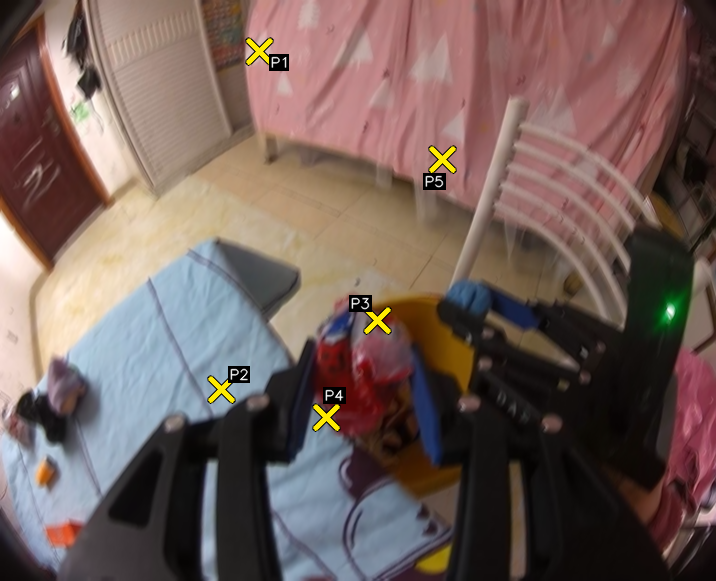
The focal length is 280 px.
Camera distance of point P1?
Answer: about 104.7 cm
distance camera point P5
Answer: about 102.1 cm
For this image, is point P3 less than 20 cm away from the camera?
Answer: yes
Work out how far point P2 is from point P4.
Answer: about 8.1 cm
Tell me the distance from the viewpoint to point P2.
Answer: about 18.5 cm
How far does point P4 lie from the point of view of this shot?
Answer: about 17.7 cm
